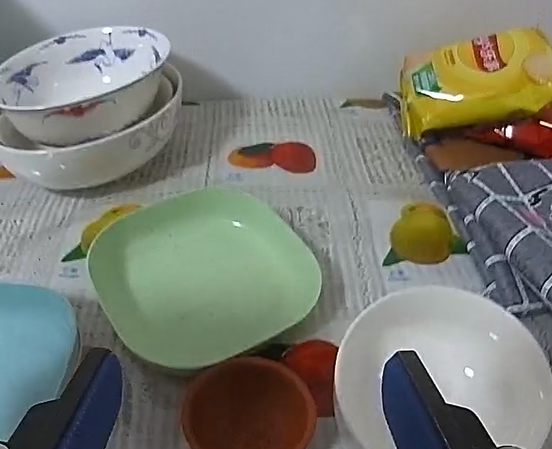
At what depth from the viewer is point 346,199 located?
423 mm

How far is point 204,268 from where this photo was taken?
363 millimetres

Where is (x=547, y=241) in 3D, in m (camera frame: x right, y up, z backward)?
(0.189, -0.012, -0.313)

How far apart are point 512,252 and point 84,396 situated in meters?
0.306

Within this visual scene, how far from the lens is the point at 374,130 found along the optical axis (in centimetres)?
51.5

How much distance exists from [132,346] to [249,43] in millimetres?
369

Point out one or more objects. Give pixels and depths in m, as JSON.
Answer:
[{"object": "brown dish", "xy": [249, 416], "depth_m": 0.268}]

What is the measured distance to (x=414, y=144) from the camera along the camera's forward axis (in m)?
0.486

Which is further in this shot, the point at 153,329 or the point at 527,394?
the point at 153,329

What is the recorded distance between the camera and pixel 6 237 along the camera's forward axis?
1.262 feet

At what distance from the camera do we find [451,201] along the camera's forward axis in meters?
0.409

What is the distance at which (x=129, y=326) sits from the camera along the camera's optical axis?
31.8 cm

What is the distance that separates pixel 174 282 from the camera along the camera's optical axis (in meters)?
0.353

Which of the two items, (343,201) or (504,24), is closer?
(343,201)

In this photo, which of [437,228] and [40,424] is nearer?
[40,424]

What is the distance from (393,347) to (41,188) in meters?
0.345

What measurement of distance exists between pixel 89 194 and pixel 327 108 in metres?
0.272

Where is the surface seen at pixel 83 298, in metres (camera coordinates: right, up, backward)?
(-0.137, -0.053, -0.338)
